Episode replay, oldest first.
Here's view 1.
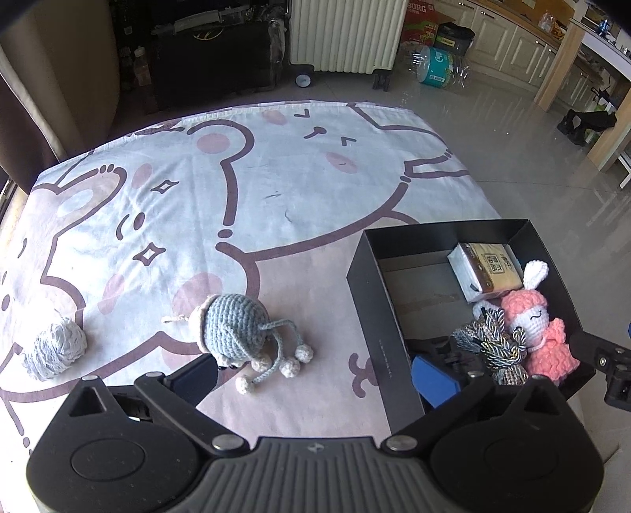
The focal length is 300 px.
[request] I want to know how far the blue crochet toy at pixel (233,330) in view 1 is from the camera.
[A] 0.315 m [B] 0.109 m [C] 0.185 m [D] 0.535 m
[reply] [C] 0.185 m
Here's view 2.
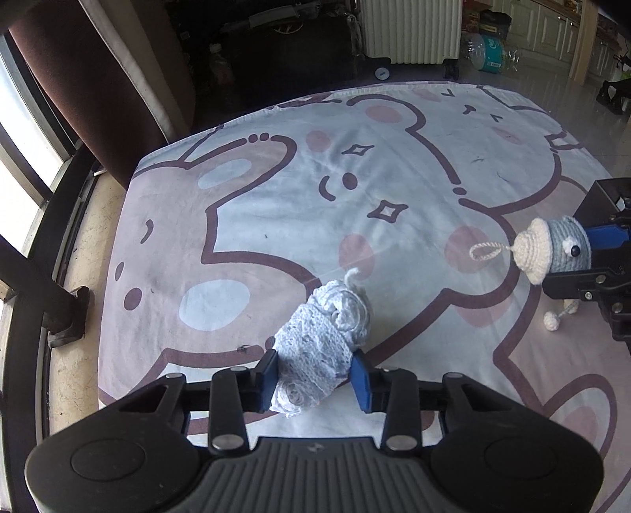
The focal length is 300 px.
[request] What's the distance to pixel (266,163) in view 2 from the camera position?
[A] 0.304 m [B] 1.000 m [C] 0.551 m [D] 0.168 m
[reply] [A] 0.304 m
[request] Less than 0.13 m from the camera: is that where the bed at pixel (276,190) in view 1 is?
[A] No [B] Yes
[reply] [A] No
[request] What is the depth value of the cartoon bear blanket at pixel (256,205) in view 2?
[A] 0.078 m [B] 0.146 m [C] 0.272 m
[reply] [C] 0.272 m
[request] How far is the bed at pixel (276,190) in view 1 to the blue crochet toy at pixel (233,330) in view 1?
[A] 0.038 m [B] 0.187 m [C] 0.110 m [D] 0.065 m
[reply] [B] 0.187 m
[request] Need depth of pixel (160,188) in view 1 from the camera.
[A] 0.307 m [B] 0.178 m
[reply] [A] 0.307 m
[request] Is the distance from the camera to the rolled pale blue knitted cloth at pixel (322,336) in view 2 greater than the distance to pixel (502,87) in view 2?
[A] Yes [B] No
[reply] [B] No
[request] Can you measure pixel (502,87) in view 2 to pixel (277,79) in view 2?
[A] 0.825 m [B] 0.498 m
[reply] [A] 0.825 m
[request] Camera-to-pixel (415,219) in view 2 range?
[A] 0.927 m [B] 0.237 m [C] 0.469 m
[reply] [B] 0.237 m
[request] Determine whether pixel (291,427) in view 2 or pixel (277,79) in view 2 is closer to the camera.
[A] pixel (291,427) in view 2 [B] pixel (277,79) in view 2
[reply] [A] pixel (291,427) in view 2
